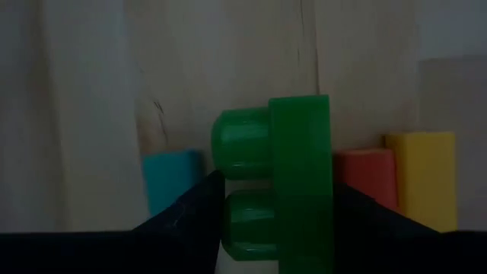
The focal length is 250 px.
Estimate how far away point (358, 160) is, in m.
0.106
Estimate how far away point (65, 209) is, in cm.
13.4
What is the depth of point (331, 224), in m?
0.082
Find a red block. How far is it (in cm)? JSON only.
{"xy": [364, 166], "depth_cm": 10.6}
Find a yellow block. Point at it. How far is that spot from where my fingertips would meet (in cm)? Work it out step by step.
Where the fingertips would meet: pixel (269, 181), depth ≈ 10.9 cm
Yellow block: pixel (423, 149), depth ≈ 10.6 cm
Forward = object depth - fingertip depth = 10.6 - 10.9 = -0.3 cm
Right of the fingertips ≈ 6.6 cm
Down from the fingertips ≈ -1.4 cm
Distance = √(forward² + right² + down²) = √((-0.3)² + 6.6² + (-1.4)²) = 6.8 cm
